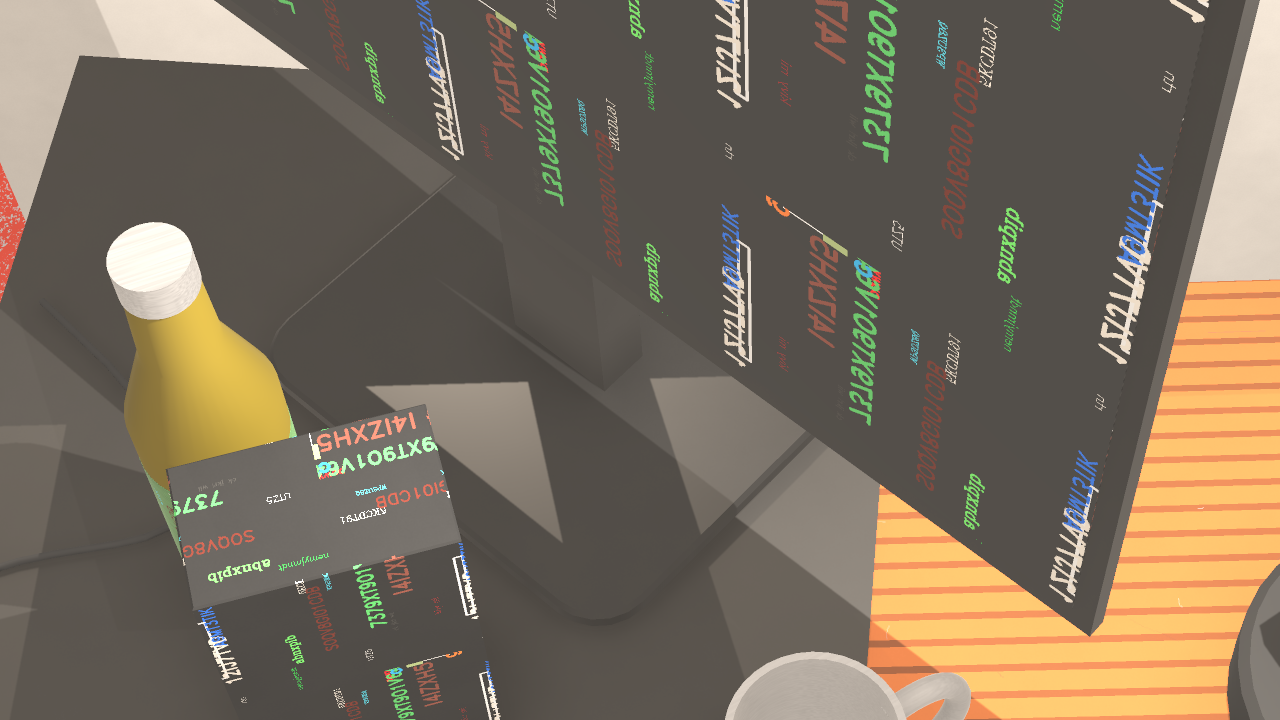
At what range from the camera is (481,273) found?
1093 millimetres

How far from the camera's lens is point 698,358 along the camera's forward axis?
3.483 feet

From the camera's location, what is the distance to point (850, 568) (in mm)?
1011

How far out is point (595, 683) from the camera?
987 millimetres

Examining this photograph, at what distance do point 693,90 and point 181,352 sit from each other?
210 millimetres

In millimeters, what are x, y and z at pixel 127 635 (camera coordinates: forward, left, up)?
(1009, 217, -117)

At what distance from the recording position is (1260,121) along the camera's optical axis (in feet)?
4.59

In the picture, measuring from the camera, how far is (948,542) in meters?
1.02

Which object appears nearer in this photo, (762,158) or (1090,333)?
(1090,333)

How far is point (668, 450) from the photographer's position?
3.399ft

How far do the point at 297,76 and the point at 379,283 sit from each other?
0.471 feet

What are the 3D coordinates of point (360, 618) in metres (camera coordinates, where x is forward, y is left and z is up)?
(0.860, 0.101, -0.093)

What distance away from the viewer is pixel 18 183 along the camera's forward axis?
4.741 feet

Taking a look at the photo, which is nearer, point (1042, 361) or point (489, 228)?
point (1042, 361)

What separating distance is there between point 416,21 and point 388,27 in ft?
0.08

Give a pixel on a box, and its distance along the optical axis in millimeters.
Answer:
[334, 576], 831 millimeters

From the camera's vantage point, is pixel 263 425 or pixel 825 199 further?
pixel 263 425

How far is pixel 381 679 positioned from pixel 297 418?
19.8cm
